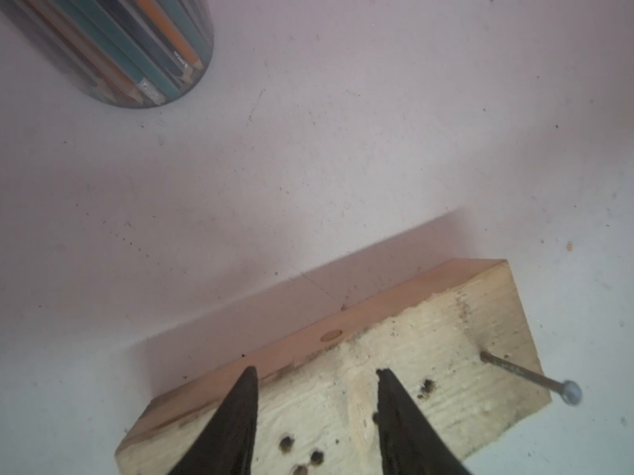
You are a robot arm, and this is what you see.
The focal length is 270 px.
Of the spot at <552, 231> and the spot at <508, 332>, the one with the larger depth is the spot at <552, 231>.
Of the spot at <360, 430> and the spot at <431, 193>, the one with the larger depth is the spot at <431, 193>.
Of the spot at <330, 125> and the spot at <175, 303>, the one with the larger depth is the spot at <330, 125>.
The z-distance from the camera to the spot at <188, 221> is 15.0 cm.
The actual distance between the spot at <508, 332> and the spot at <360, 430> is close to 9.5 cm.
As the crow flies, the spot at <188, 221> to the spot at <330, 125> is 10.3 cm.
